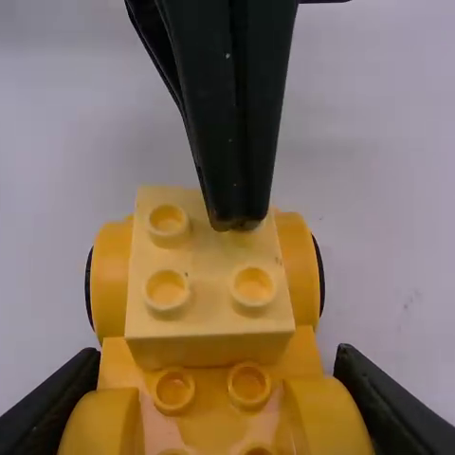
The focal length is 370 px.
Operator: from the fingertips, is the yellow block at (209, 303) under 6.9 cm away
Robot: Yes
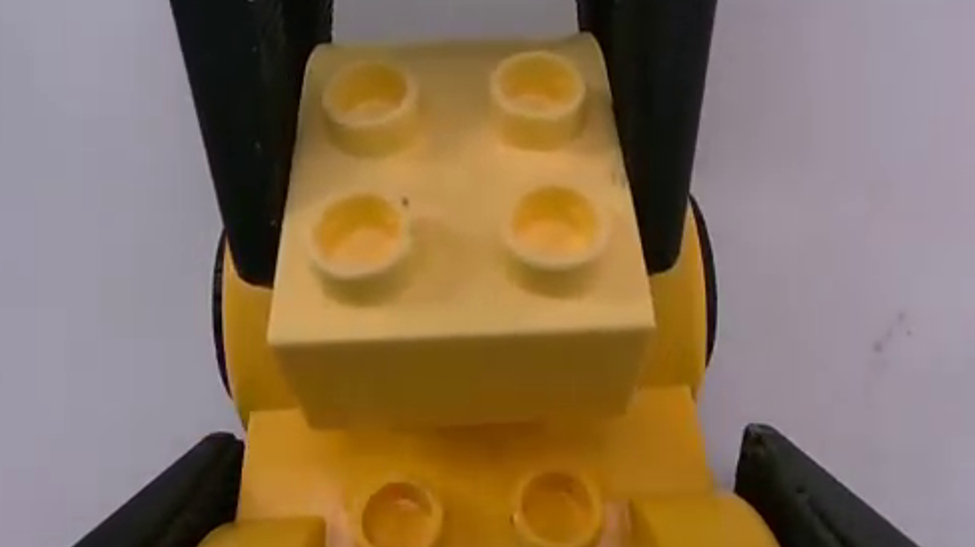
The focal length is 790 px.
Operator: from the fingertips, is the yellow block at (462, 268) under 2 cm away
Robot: No
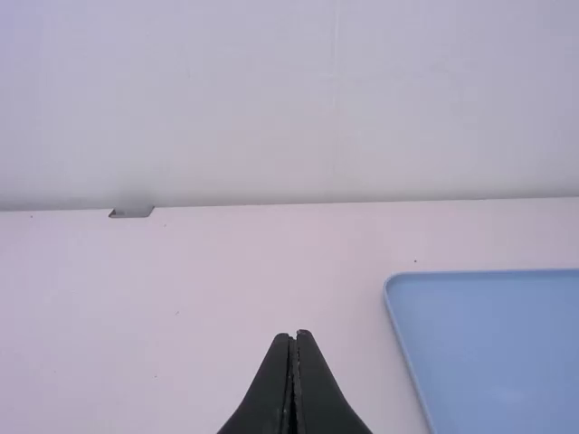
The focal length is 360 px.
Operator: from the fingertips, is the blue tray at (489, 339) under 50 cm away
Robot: Yes
